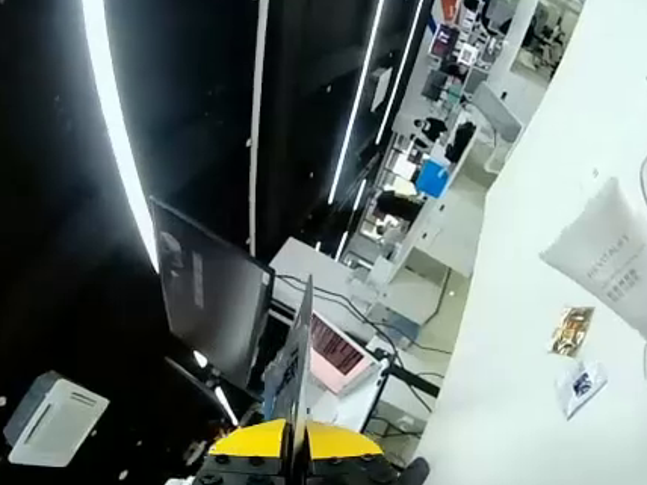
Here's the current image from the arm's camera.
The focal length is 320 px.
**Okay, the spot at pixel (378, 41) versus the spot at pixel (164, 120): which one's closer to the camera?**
The spot at pixel (164, 120) is closer to the camera.

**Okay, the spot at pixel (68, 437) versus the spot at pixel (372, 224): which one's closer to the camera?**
The spot at pixel (68, 437) is closer to the camera.

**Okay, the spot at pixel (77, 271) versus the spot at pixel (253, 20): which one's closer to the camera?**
The spot at pixel (77, 271) is closer to the camera.

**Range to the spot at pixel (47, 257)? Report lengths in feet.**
Roughly 5.4 ft.

